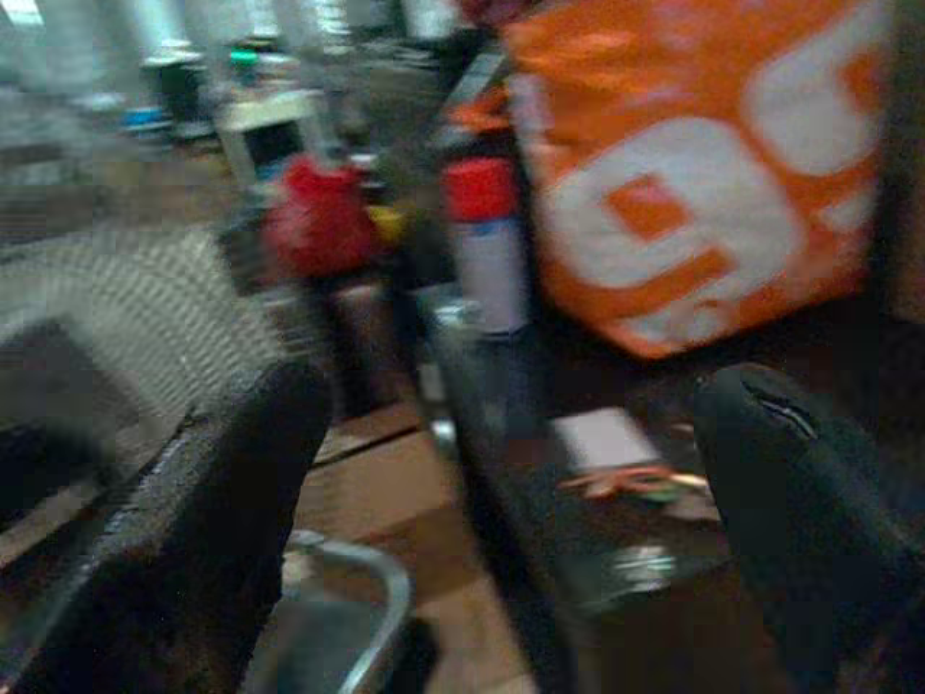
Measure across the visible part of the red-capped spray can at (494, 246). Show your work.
Actual span ~ 7.8 cm
Edge pixels: (454, 252), (522, 242)
Span in pixels = sqrt((522 - 454)**2 + (252 - 242)**2) = 69 px
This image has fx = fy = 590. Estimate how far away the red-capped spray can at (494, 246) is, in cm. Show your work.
Distance from the camera = focal length * actual span / span in pixels = 590 * 7.8 / 69 = 66.7 cm
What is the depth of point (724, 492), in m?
0.09
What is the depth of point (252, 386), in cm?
8.2
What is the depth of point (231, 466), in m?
0.07
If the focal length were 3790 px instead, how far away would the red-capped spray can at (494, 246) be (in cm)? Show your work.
Distance from the camera = focal length * actual span / span in pixels = 3790 * 7.8 / 69 = 428.4 cm
